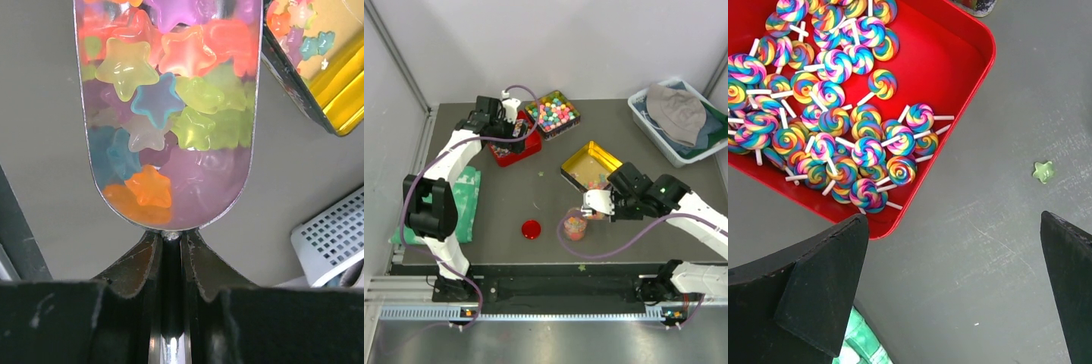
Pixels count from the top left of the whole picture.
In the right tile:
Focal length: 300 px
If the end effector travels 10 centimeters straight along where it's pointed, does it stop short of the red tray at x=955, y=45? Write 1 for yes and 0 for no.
1
